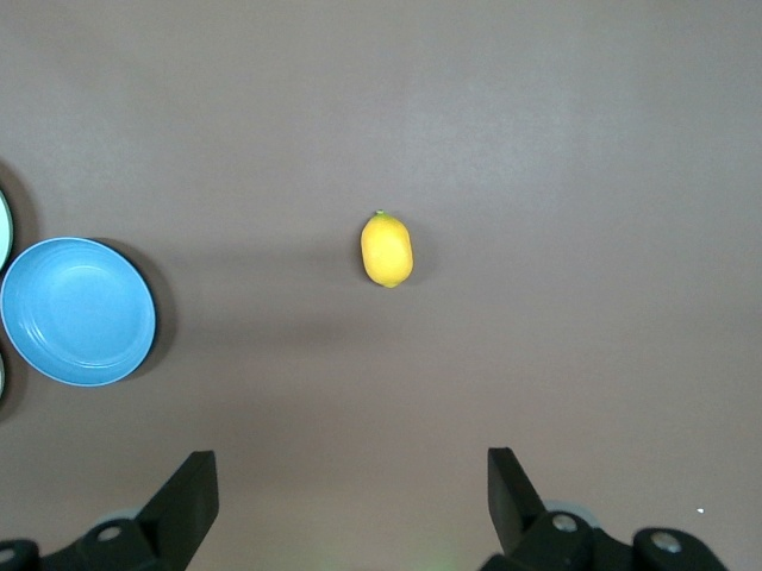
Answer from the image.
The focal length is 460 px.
[request] i wonder if the yellow lemon at x=385, y=240 is wider than 0.087 meters
(Y/N)
[reply] N.
[request] Distance of the yellow lemon at x=385, y=240 from the lens?
[reply] 0.531 meters.
[request] Length of the yellow lemon at x=385, y=240?
[reply] 0.086 meters.
